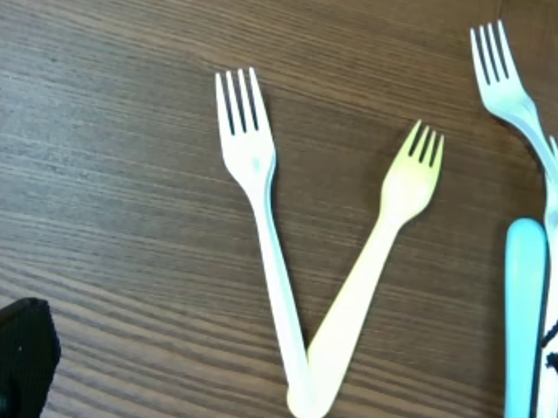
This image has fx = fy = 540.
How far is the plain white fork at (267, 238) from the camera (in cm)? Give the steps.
Real size: about 15.0 cm
Endpoints: (237, 97), (301, 398)
Size in the image = sqrt((301 - 237)^2 + (398 - 97)^2) = 308 px
Distance from the camera = focal length * real size / size in the image = 540 * 15.0 / 308 = 26.3 cm
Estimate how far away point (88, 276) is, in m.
0.255
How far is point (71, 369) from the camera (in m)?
0.245
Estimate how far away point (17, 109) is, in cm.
26.9
